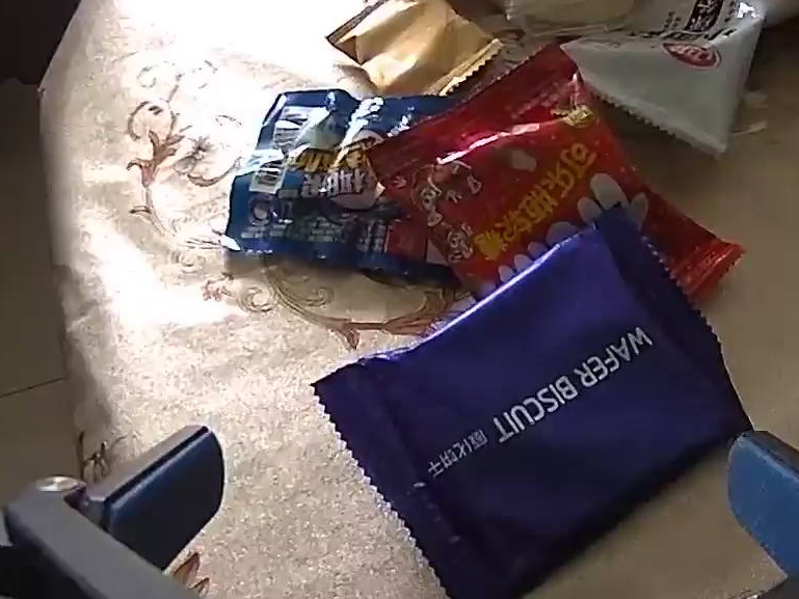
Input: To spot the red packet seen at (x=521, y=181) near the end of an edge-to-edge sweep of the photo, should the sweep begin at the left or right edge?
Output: left
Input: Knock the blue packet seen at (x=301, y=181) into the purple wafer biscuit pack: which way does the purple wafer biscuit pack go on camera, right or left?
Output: right
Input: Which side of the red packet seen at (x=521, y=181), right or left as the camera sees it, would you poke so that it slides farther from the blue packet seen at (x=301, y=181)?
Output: left
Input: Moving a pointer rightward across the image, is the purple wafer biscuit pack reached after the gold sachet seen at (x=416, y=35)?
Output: yes
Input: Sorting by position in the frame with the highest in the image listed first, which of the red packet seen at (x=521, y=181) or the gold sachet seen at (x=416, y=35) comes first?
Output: the gold sachet
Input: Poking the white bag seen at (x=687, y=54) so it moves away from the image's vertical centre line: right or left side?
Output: left
